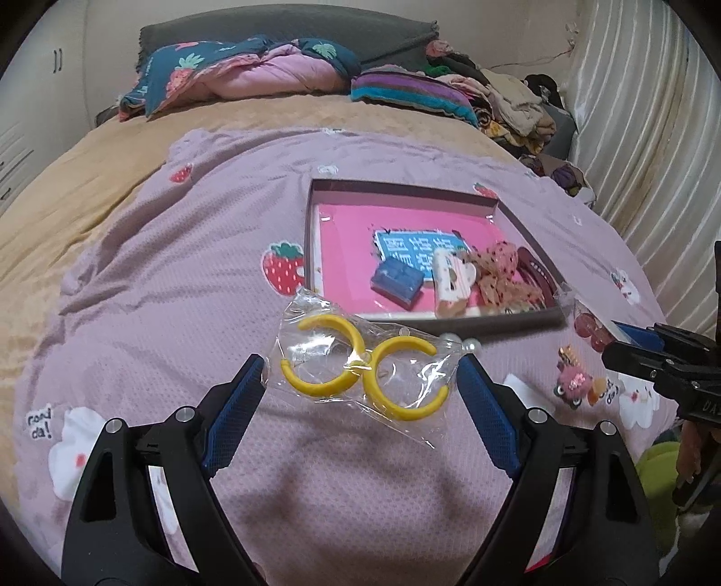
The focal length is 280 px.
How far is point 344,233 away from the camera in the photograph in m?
0.326

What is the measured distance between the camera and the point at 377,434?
17.6cm

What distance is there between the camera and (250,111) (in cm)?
74.7

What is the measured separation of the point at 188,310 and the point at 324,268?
0.142m

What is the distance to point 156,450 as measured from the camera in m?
0.051

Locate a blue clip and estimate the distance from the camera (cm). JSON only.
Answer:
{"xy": [397, 281], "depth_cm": 25.1}

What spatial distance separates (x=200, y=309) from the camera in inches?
8.72

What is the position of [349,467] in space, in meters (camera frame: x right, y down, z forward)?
(-0.006, 0.120, 0.157)

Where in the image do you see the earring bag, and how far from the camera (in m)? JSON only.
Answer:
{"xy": [361, 360], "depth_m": 0.105}

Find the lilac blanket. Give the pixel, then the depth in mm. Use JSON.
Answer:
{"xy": [189, 252], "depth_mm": 260}

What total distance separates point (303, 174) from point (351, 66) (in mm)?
1010

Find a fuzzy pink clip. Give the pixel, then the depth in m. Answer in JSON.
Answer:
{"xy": [572, 387], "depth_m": 0.201}

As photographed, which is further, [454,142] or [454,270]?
[454,142]

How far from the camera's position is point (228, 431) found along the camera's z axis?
0.070 meters

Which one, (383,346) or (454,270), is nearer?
(383,346)

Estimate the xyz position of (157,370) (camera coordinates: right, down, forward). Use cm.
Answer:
(-15.9, 6.5, 16.9)

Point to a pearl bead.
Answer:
(473, 344)

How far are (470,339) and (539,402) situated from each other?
95 mm

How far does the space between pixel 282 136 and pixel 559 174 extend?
158.3cm

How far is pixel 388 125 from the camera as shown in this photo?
733mm

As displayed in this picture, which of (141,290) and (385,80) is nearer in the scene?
(141,290)

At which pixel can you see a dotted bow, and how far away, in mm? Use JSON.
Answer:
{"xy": [500, 270], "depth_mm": 286}

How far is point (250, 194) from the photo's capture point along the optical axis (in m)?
0.340
